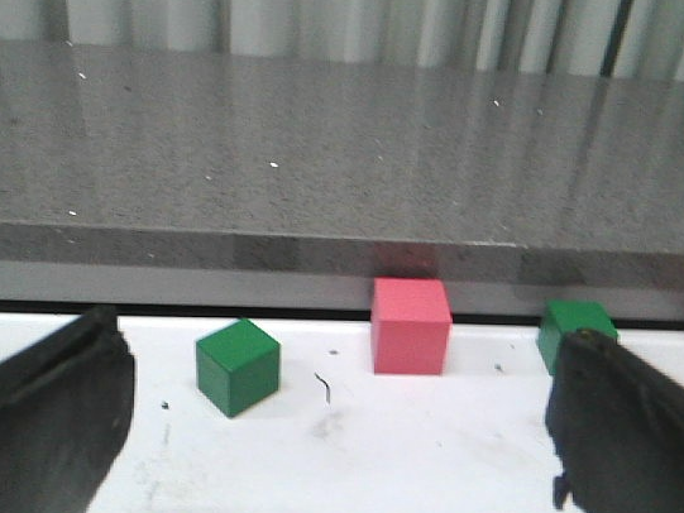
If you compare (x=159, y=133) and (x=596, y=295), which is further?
(x=159, y=133)

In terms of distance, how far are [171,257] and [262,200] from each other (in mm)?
100

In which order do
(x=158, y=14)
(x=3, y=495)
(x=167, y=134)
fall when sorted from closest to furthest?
(x=3, y=495), (x=167, y=134), (x=158, y=14)

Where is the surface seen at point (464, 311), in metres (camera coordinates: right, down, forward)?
(0.116, 0.052, 0.589)

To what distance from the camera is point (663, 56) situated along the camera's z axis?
3.492 ft

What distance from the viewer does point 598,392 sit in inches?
3.54

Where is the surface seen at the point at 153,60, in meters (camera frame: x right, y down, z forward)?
(-0.301, -0.315, 0.987)

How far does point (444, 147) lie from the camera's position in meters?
0.735

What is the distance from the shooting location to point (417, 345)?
20.25 inches

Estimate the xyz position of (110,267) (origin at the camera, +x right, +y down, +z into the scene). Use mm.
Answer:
(-205, 9, 559)

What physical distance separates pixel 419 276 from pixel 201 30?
697mm

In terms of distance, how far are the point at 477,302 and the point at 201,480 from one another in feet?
0.942

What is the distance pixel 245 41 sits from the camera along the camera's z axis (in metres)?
1.041

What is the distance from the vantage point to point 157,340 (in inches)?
21.84

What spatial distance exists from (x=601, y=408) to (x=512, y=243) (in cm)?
47.4

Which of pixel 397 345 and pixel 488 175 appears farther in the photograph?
pixel 488 175

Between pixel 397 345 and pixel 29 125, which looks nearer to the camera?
pixel 397 345

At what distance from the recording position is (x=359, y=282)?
568 millimetres

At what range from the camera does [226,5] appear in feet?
3.412

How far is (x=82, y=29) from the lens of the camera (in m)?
1.032

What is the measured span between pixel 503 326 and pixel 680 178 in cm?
29.3

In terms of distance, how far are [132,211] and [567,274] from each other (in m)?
0.396

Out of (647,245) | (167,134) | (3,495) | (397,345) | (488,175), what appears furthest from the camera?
(167,134)
